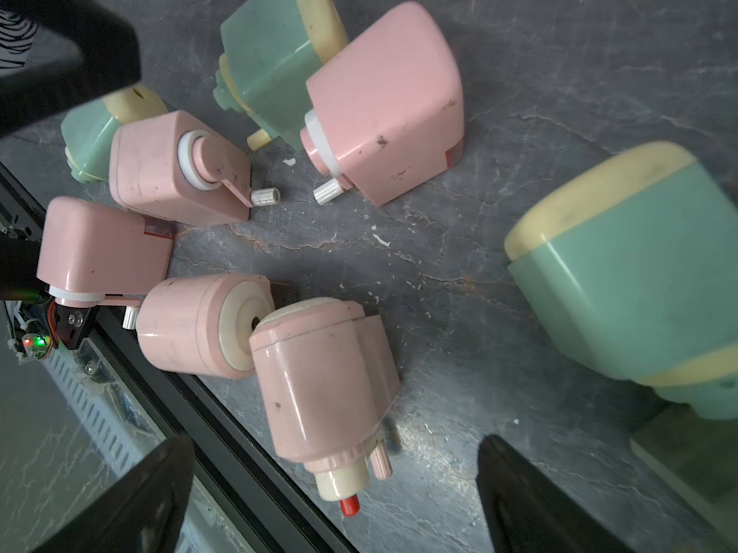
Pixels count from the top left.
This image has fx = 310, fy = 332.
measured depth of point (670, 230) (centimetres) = 10.9
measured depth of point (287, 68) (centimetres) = 16.2
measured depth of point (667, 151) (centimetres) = 11.3
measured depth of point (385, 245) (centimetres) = 21.7
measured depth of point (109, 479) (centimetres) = 26.7
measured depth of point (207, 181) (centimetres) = 19.3
